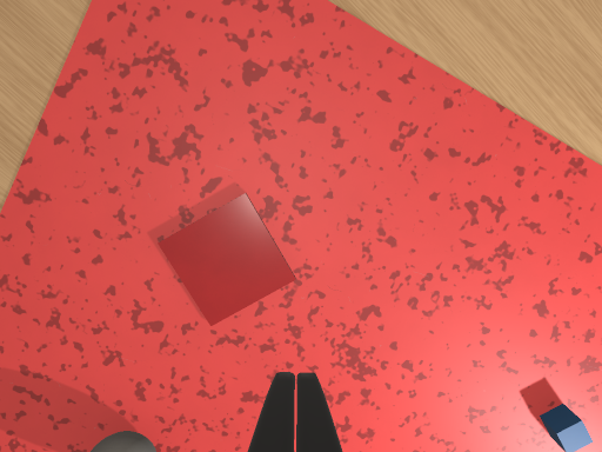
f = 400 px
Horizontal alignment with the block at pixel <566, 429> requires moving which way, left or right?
The answer is right.
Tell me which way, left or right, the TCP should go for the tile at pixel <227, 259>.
My answer: left.
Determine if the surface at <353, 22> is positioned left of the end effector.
no
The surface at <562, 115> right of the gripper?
yes
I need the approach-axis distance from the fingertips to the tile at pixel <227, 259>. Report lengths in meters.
The tile at pixel <227, 259> is 0.152 meters ahead.
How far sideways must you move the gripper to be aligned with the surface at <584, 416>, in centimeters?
It's 23.0 centimeters right.
